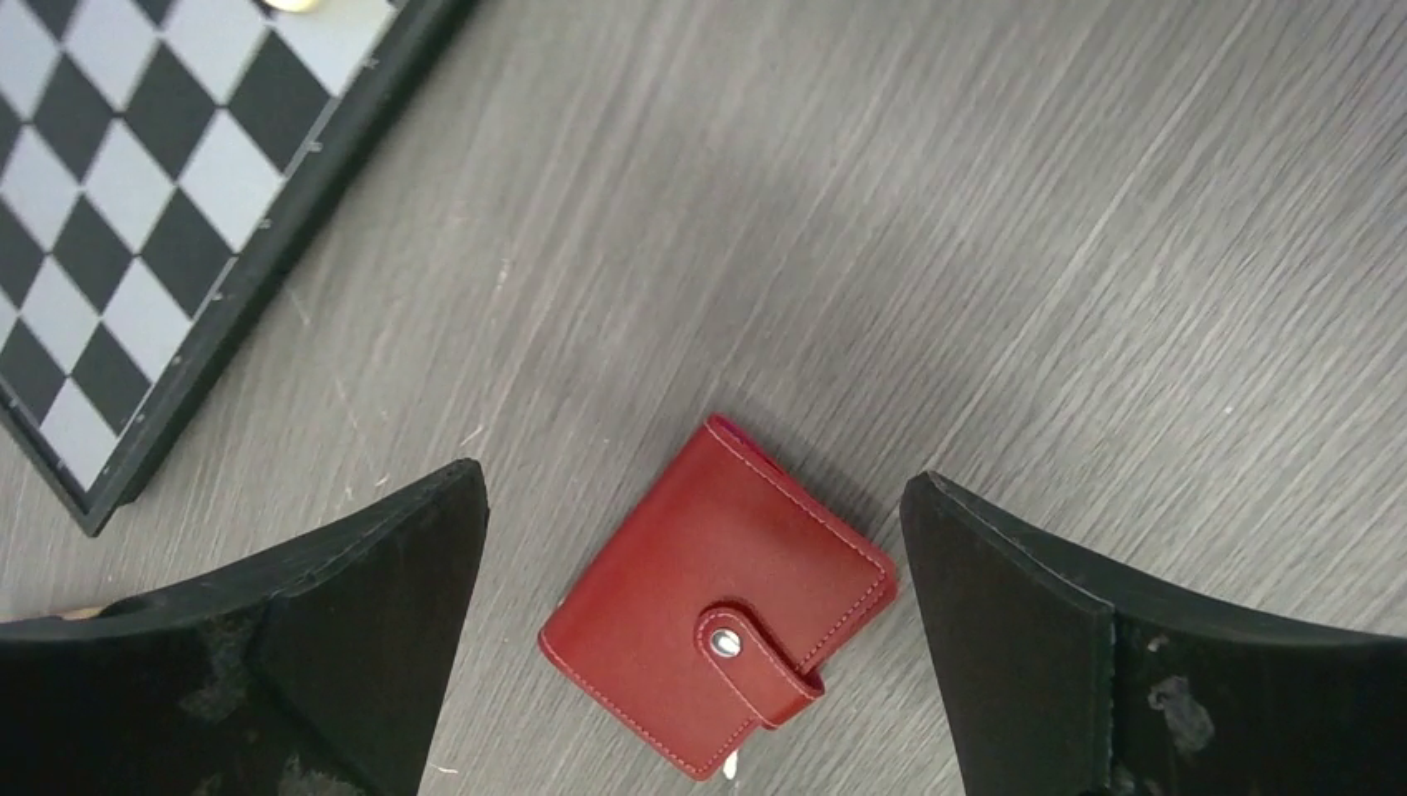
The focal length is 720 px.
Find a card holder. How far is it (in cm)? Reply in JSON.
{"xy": [730, 587], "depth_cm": 22.3}
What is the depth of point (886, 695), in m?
0.231
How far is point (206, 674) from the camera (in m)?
0.066
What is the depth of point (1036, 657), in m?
0.090
